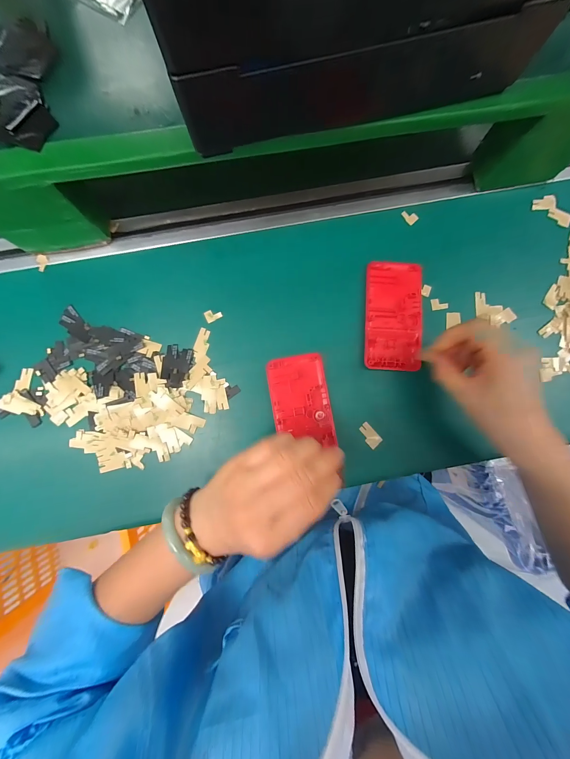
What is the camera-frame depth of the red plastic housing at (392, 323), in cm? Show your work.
Edges: (395, 262), (392, 370)
Real size parallel to the image plane ≈ 12.1 cm
Size in the image = √((395 - 392)² + (370 - 262)²) = 108 px
Focal length ≈ 290 px
Depth = focal length · real size / size in the image = 290 · 12.1 / 108 = 32.5 cm
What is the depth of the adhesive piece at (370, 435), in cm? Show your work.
Edges: (360, 426), (378, 446)
Real size parallel to the image plane ≈ 3.0 cm
Size in the image = √((378 - 360)² + (446 - 426)²) = 27 px
Depth = focal length · real size / size in the image = 290 · 3.0 / 27 = 32.2 cm
